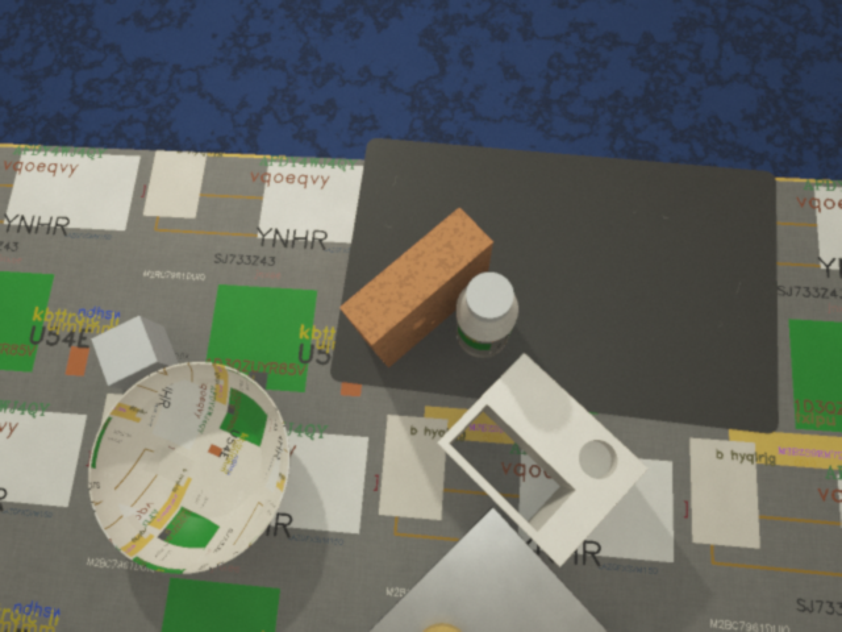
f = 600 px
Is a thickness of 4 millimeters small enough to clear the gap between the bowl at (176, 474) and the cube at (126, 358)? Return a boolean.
true
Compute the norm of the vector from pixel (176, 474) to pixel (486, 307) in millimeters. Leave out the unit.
285
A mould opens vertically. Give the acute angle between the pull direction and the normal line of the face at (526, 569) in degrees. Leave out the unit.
0
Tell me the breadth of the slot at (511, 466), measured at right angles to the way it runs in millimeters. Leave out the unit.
38
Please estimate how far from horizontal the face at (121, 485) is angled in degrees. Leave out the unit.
48
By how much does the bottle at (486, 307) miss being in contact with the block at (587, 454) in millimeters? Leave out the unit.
17
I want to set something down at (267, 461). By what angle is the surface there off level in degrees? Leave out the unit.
38
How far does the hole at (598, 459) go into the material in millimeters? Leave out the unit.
18
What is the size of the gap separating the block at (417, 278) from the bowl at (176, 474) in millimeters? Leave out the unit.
81
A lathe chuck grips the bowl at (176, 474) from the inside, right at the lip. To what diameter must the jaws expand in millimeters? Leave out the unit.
147
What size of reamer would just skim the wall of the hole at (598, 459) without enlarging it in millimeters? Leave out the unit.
26
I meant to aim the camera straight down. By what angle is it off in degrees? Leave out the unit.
14
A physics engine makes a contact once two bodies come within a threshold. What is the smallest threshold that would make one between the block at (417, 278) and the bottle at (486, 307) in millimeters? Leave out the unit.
7
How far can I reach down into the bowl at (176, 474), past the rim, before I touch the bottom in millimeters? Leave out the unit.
39
